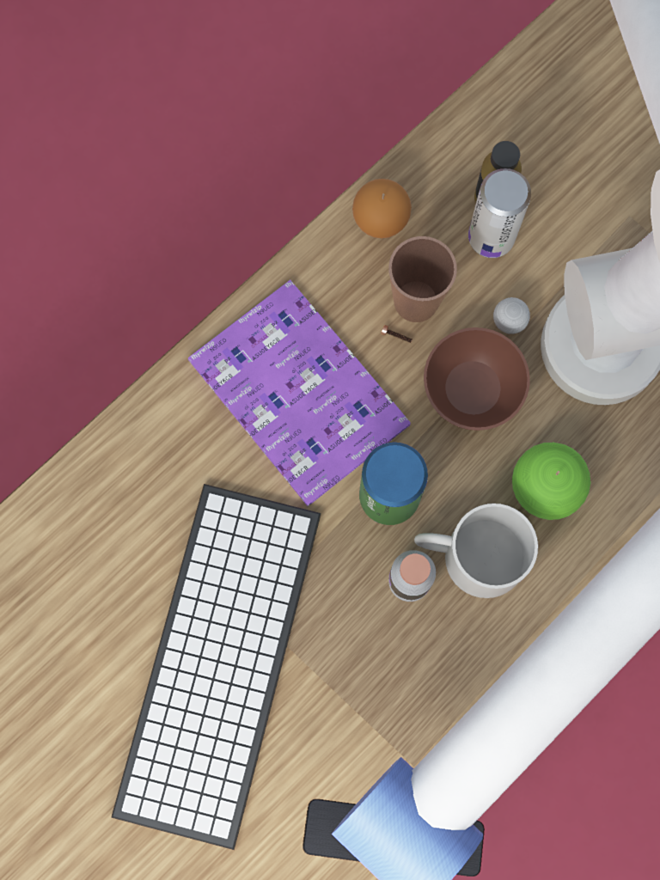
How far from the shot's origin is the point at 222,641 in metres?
1.501

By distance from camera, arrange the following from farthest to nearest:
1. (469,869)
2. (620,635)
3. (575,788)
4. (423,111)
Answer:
(423,111) → (575,788) → (469,869) → (620,635)

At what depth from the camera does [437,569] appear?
1532 mm

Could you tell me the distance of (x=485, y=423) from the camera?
1.546 metres

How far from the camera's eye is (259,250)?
8.222 feet

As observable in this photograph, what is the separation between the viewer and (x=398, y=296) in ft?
4.958

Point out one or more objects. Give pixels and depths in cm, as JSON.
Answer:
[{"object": "can", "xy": [392, 483], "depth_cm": 142.8}, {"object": "bottle", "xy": [412, 576], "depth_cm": 143.6}]

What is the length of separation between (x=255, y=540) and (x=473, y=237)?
411 mm

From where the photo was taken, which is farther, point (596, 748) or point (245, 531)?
point (596, 748)

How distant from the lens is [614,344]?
4.561ft

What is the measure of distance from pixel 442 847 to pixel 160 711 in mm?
500

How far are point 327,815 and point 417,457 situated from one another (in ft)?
1.237

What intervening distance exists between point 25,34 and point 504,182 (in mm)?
1405

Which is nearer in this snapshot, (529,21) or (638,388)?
(638,388)

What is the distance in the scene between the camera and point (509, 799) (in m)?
2.305

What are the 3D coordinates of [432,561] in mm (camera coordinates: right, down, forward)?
(105, 124, 1468)

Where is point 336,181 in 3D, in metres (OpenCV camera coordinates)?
(0.011, -0.456, 2.534)

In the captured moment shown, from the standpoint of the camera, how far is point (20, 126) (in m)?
2.554
